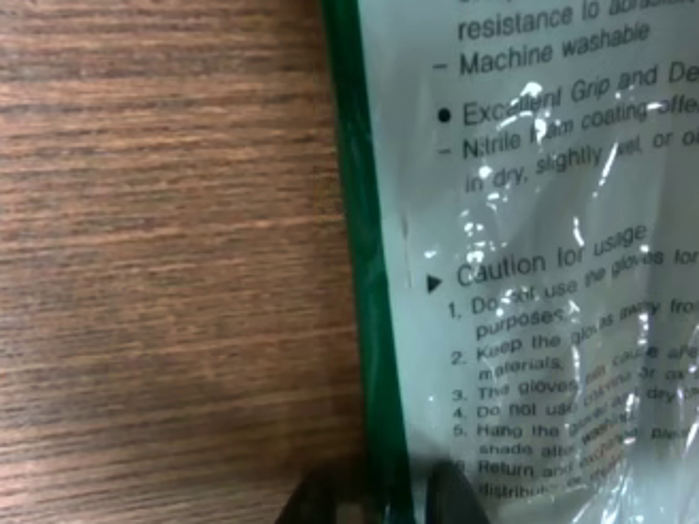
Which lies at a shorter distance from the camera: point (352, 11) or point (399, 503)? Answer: Point (352, 11).
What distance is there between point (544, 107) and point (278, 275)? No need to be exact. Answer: 36 millimetres.
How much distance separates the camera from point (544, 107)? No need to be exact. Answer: 75 millimetres.
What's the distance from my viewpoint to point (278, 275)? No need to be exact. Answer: 84 millimetres.
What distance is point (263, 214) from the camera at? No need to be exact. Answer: 80 millimetres.
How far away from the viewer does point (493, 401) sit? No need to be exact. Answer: 90 millimetres.
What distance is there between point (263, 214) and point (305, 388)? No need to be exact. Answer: 25 millimetres.
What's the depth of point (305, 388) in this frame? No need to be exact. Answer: 90 millimetres.
